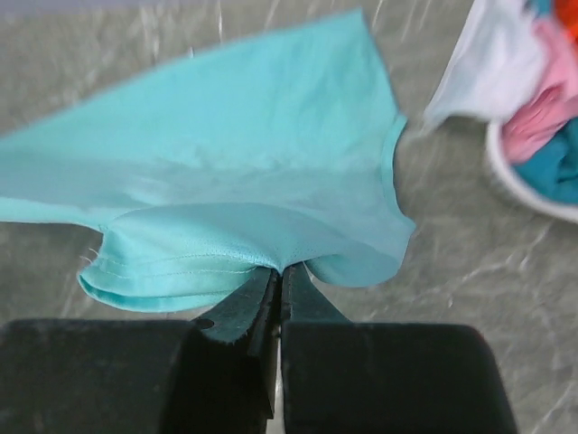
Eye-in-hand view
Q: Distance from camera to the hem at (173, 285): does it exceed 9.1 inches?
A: no
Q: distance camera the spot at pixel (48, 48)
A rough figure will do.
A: 21 inches
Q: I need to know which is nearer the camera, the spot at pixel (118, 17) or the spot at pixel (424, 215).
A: the spot at pixel (424, 215)
